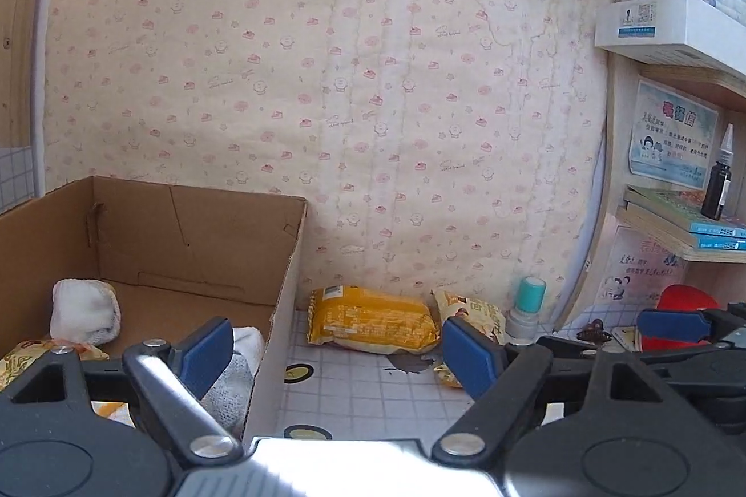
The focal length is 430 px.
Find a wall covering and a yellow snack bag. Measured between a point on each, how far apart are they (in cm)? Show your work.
Wall covering: at (299, 55), depth ≈ 34.1 cm
Yellow snack bag: at (356, 318), depth ≈ 35.8 cm
Offset across the image ≈ 22.8 cm
Depth offset = 35.8 − 34.1 = 1.7 cm
Straight-line distance = √(offset across the image² + depth offset²) = √(22.8² + 1.7²) = 22.9 cm
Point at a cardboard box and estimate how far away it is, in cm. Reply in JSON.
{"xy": [185, 256], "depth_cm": 39.5}
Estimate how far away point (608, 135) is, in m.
0.352
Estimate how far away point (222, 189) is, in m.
0.378
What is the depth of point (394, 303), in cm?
37.6
